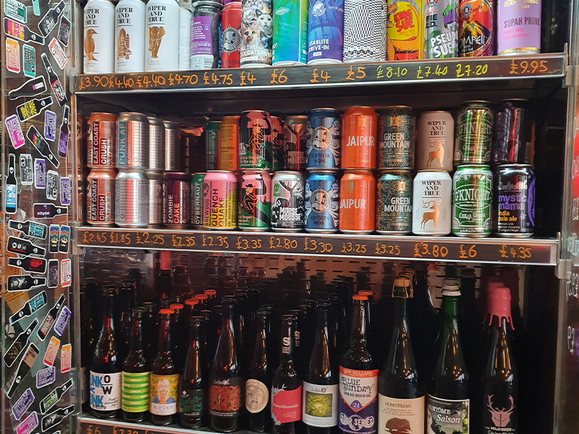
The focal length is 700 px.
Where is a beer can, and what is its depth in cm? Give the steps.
Pixel: (472, 201)
Edges: (472, 164), (472, 237)
Size in pixels = 237 - 164 = 73 px
True size: about 12.6 cm
Distance = focal length * true size / size in pixels = 700 * 12.6 / 73 = 120.8 cm
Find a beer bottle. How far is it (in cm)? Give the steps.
Pixel: (106, 364)
Edges: (103, 418), (108, 285)
Size in pixels = sqrt((108 - 103)^2 + (418 - 285)^2) = 133 px
True size: about 26.4 cm
Distance = focal length * true size / size in pixels = 700 * 26.4 / 133 = 138.9 cm
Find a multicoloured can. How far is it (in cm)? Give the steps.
Pixel: (514, 201)
Edges: (514, 164), (514, 237)
Size in pixels = 237 - 164 = 73 px
True size: about 12.5 cm
Distance = focal length * true size / size in pixels = 700 * 12.5 / 73 = 119.9 cm
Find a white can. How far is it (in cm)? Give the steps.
Pixel: (432, 203)
Edges: (430, 235), (433, 170)
Size in pixels = sqrt((433 - 430)^2 + (235 - 170)^2) = 65 px
True size: about 11.4 cm
Distance = focal length * true size / size in pixels = 700 * 11.4 / 65 = 122.8 cm
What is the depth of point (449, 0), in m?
1.232
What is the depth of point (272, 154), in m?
1.334
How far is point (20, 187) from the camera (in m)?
1.293
